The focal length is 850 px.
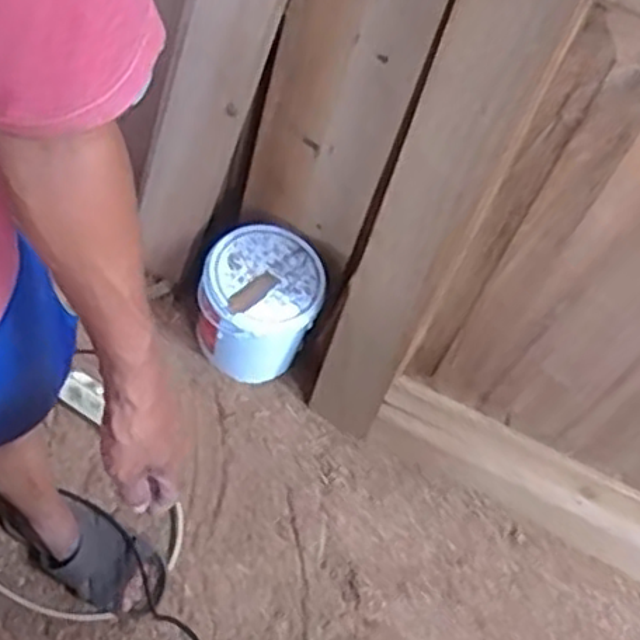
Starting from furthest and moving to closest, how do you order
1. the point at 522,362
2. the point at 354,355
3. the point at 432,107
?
the point at 354,355 → the point at 522,362 → the point at 432,107

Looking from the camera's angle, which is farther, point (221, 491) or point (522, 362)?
point (221, 491)

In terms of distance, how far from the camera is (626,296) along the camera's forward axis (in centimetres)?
98.5

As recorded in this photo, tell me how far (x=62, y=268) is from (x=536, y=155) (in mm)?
545

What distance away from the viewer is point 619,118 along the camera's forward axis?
0.856 m

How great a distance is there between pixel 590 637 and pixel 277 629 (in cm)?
48.3

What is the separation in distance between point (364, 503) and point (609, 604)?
411 mm

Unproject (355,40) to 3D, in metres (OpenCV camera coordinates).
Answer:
(0.044, -0.356, 1.140)

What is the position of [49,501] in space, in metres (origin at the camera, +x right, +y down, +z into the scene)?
(-0.383, 0.257, 1.172)

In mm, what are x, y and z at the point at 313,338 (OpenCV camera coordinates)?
(-11, 33, 1412)

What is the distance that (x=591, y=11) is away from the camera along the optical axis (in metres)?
0.788

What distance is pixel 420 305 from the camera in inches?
45.08

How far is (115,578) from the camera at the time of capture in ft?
4.113

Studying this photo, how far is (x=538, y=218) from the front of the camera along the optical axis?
978 millimetres

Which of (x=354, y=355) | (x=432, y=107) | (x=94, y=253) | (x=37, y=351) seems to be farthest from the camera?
(x=354, y=355)

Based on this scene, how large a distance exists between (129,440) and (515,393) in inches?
25.71

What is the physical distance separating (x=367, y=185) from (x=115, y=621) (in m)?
0.753

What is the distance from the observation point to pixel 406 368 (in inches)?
48.73

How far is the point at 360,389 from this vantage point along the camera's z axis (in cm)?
129.4

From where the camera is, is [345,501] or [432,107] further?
[345,501]

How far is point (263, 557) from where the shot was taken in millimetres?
1308

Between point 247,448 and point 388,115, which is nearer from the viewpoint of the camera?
point 388,115

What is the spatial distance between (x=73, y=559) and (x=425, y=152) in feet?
2.572
